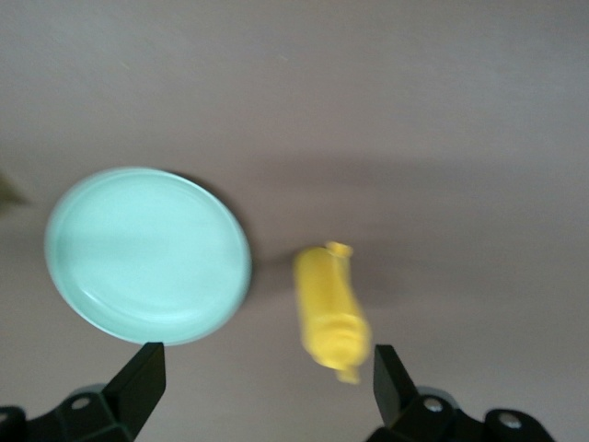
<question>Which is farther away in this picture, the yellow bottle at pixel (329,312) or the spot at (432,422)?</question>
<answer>yellow bottle at pixel (329,312)</answer>
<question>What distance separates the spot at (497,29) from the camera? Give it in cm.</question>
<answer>34.8</answer>
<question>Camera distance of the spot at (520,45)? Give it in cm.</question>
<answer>35.4</answer>
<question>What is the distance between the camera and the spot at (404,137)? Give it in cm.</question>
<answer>37.5</answer>
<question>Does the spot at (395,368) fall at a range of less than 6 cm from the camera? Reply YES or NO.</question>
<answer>NO</answer>
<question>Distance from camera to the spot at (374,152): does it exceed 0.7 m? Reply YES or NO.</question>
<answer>NO</answer>
